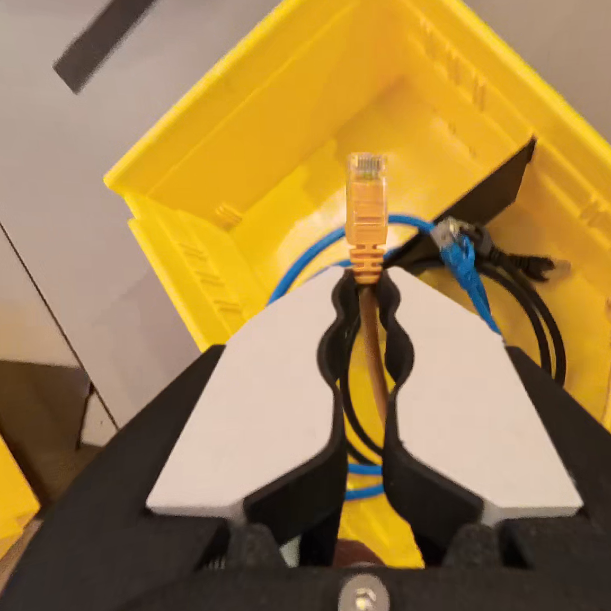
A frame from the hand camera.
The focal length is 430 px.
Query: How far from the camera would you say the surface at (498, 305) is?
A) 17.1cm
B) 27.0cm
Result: B
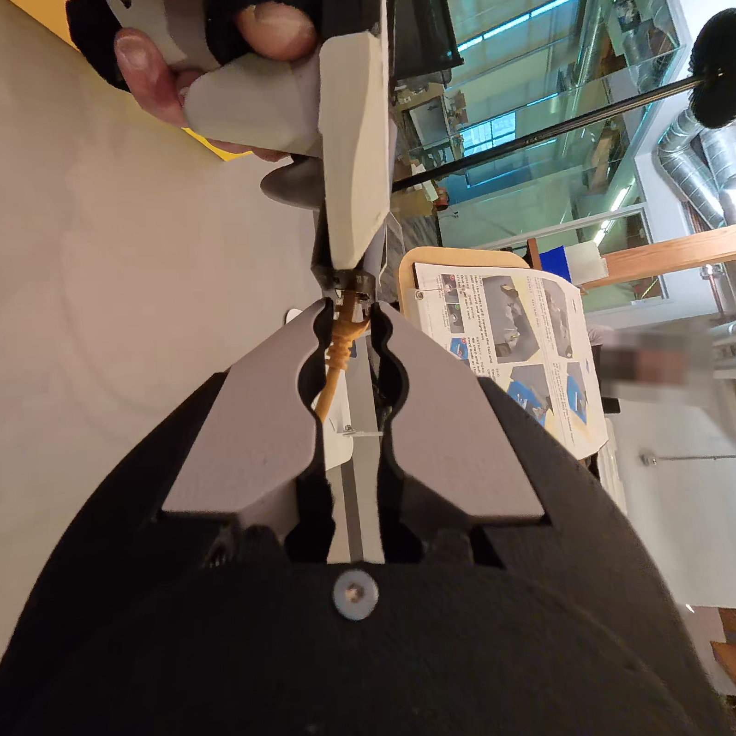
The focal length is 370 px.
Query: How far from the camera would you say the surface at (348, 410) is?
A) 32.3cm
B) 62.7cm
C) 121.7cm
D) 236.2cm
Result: B
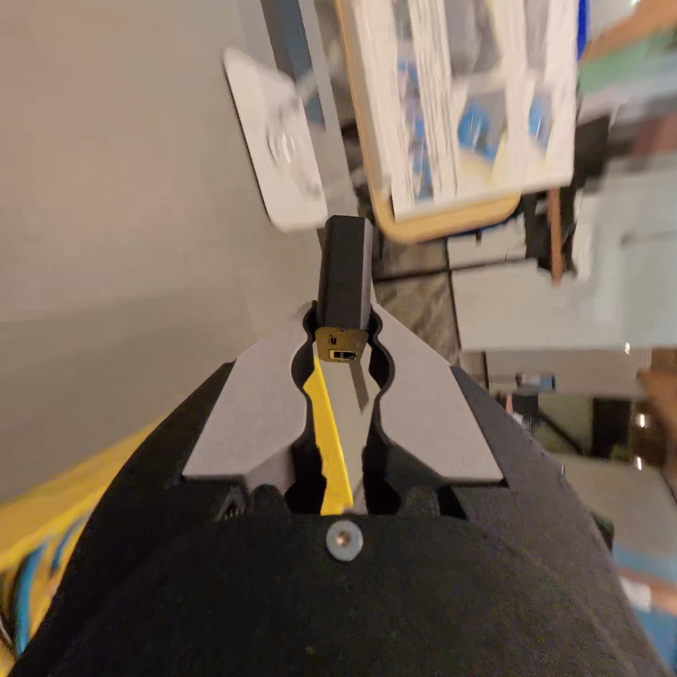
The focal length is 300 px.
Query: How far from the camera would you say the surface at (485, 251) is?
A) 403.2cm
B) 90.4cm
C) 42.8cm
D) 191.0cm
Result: A
